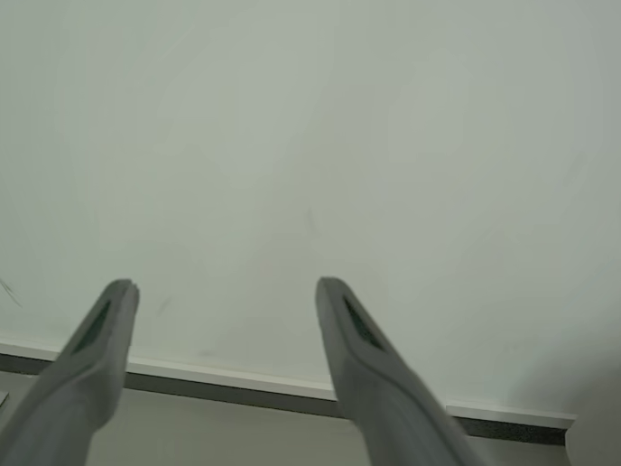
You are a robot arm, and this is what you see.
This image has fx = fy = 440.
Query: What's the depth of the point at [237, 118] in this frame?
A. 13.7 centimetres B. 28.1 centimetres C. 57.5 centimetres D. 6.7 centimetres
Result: C
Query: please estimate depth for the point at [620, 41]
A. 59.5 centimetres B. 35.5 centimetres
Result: A
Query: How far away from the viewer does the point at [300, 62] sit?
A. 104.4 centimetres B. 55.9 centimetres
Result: B
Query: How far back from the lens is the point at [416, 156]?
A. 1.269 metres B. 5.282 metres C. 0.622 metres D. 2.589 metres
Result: C
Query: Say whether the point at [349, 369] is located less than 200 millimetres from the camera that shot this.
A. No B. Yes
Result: B
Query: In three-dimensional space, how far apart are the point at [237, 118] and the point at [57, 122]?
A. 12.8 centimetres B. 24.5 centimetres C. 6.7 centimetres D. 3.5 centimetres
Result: B
